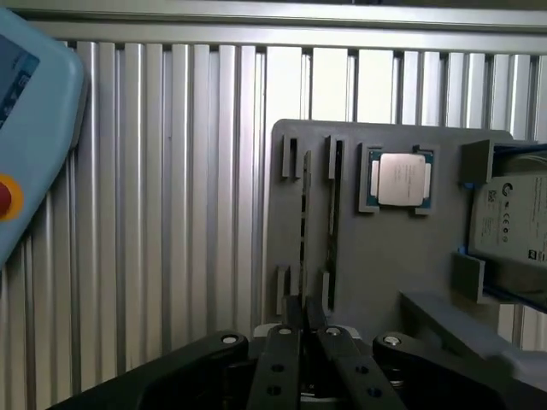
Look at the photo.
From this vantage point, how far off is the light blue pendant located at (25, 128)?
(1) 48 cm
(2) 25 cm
2
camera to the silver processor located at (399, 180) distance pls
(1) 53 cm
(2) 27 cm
2
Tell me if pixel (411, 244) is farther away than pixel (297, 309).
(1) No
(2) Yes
2
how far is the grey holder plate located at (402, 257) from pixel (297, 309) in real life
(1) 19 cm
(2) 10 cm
1
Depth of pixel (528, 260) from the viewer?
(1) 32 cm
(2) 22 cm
2
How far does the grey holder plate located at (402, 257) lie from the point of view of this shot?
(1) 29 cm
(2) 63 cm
1
